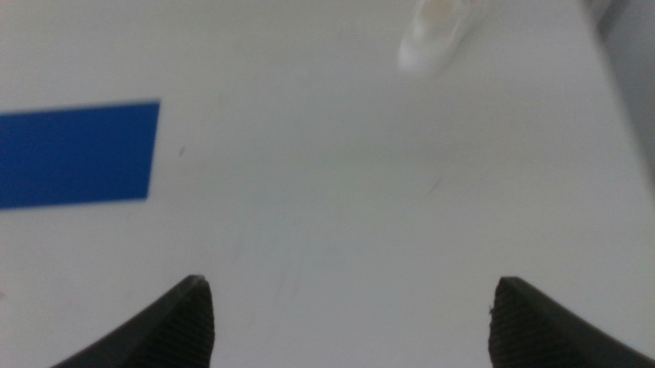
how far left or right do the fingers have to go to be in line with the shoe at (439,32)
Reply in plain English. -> To line the gripper up with the shoe at (439,32), it needs to move 0.096 metres to the right.
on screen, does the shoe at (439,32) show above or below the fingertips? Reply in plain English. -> In the image, the shoe at (439,32) is above the fingertips.
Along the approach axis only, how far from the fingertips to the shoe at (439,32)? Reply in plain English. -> Looking down the gripper's axis, the fingertips are behind the shoe at (439,32) by 0.350 metres.
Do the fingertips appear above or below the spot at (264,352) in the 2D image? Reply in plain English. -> In the 2D image, the fingertips are above the spot at (264,352).
